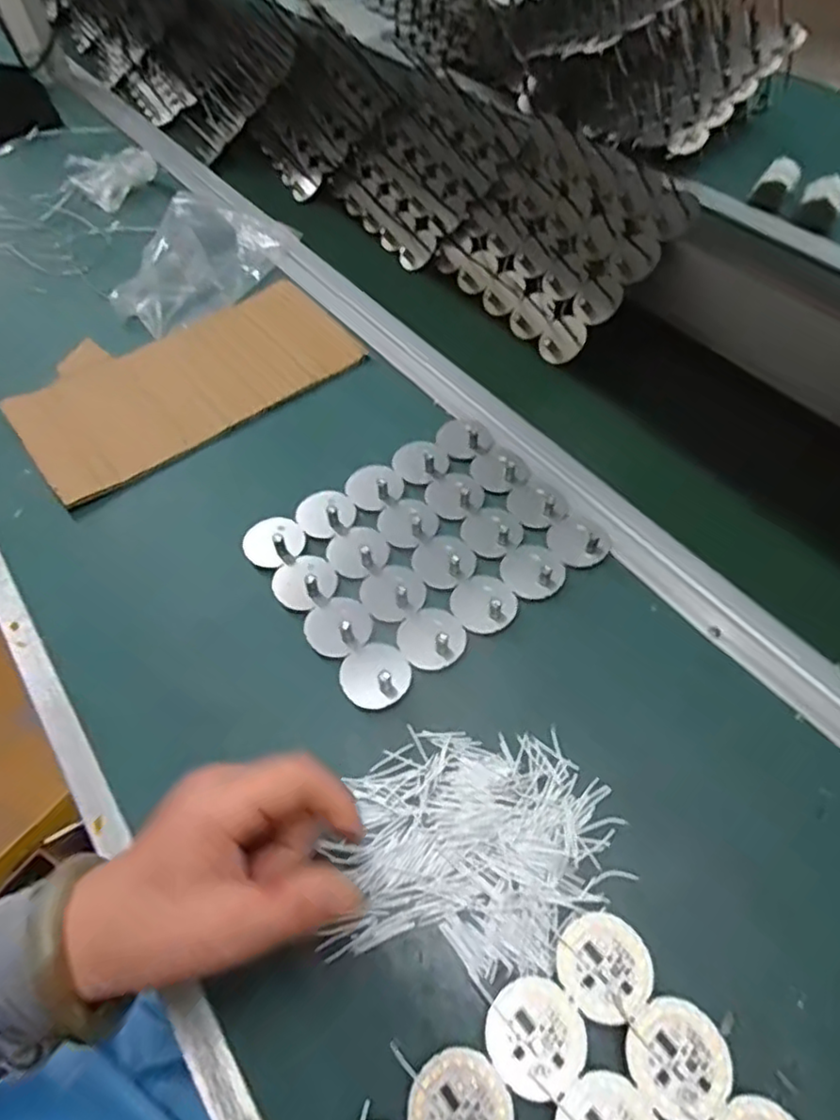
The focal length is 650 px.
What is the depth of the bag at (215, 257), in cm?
67.4
